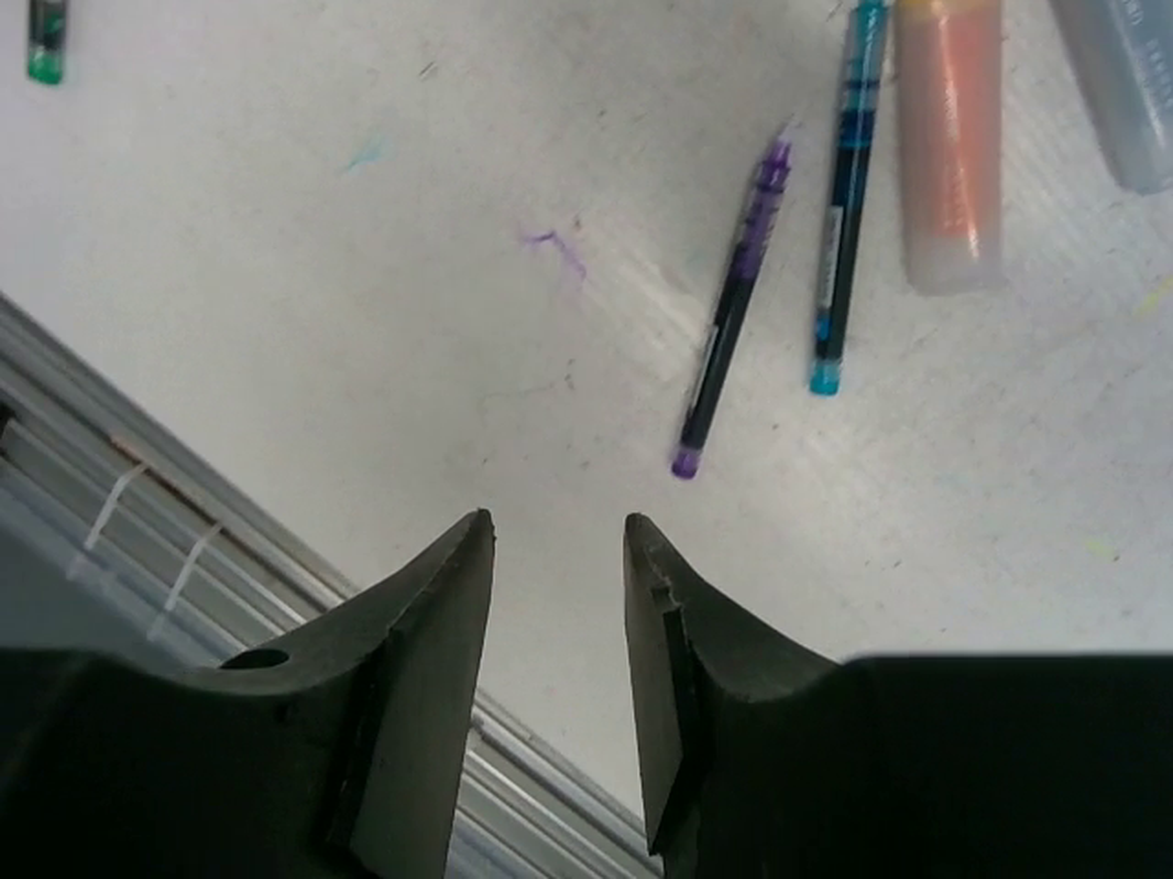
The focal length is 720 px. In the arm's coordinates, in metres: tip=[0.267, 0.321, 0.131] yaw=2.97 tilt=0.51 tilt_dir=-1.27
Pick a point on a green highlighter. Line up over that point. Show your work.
Green highlighter: at (46, 37)
Where the gripper would land: (652, 361)
Gap right in the image ≈ -0.216 m
Gap up in the image ≈ 0.102 m
Image right, in the arm's axes = (cos(yaw), sin(yaw)) = (cos(2.97), sin(2.97)) = (-0.985, 0.171)
Image up, in the arm's axes = (-sin(yaw), cos(yaw)) = (-0.171, -0.985)
Move = gap right * image right + gap up * image up = -0.216 * (-0.985, 0.171) + 0.102 * (-0.171, -0.985) = (0.195, -0.137) m
New position = tip + move = (0.267, 0.321) + (0.195, -0.137) = (0.462, 0.184) m
Distance to move = sqrt(0.195^2 + (-0.137)^2) = 0.238 m
Lined up to begin with (within 0.02 m)? 0.238 >= 0.02, so no
